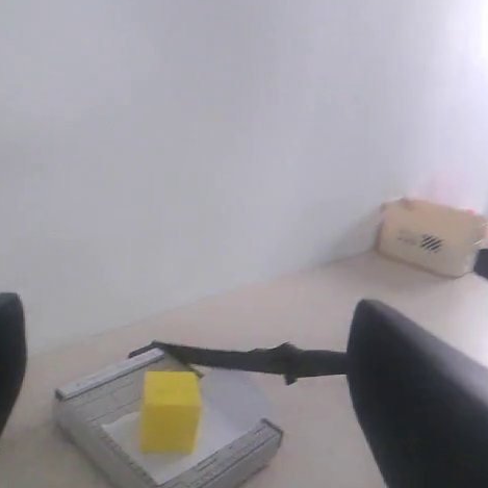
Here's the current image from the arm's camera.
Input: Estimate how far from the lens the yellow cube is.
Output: 55.7 cm.
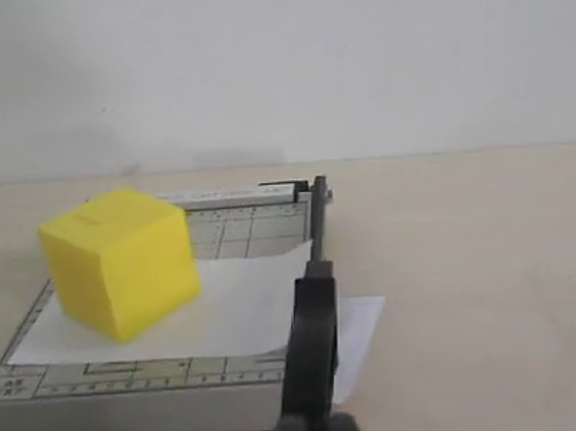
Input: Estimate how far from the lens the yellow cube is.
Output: 38.8 cm.
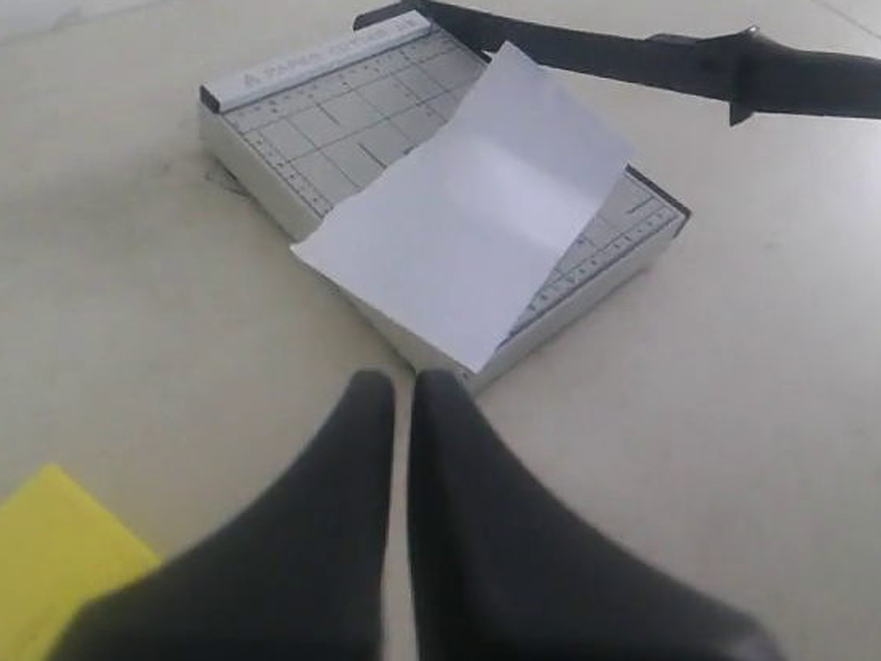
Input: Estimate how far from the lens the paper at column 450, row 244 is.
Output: 39.0 cm.
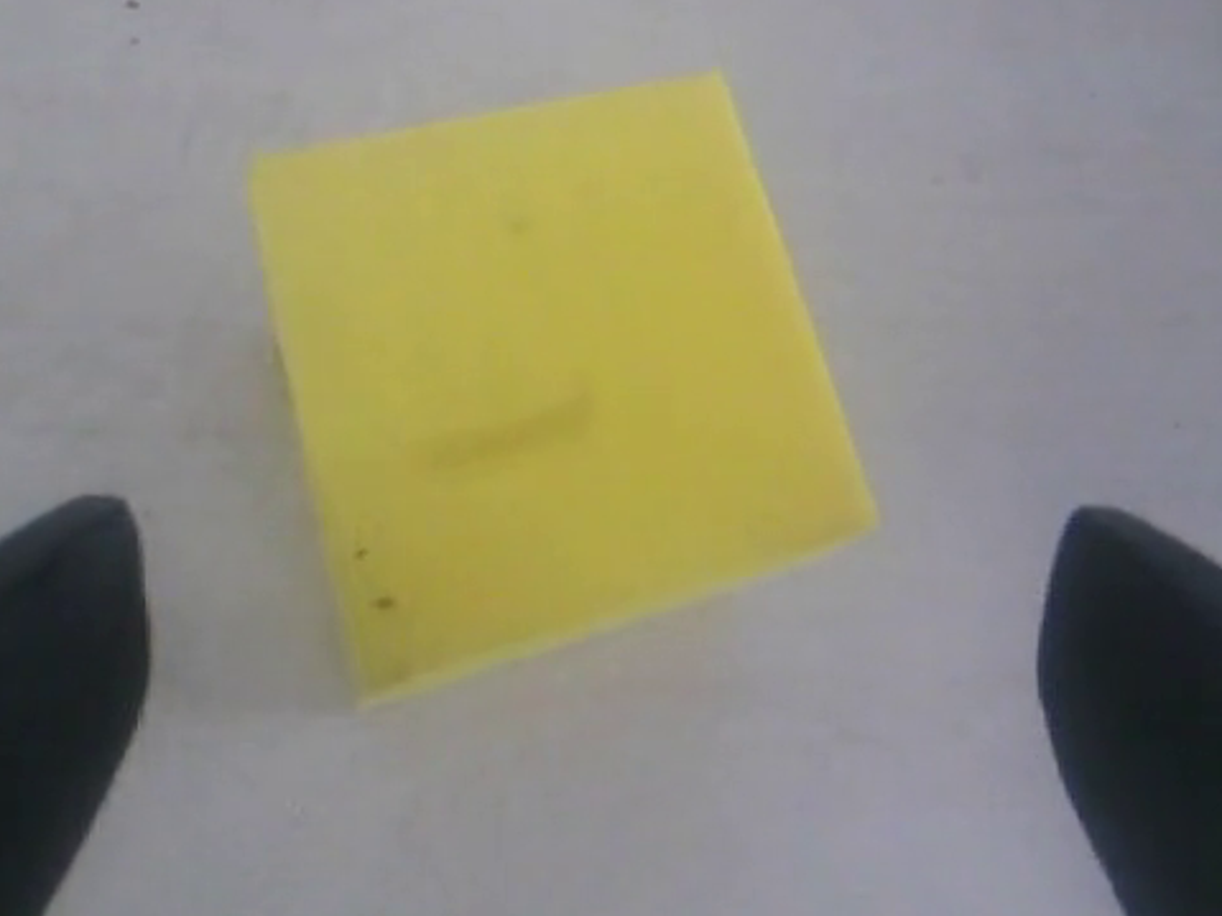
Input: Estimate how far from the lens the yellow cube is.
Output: 14.0 cm.
